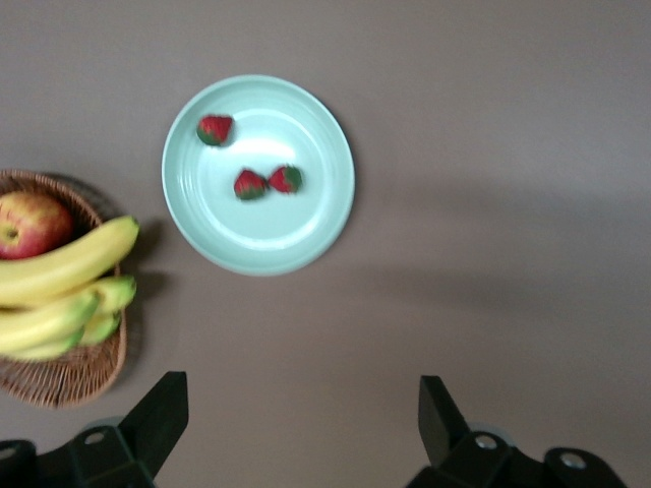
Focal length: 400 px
Locate the red-yellow apple in 3D relative to the camera. Output x, y, z in inches, where the axes are x forward, y left, z up.
Answer:
(15.2, 11.4, 0.9)
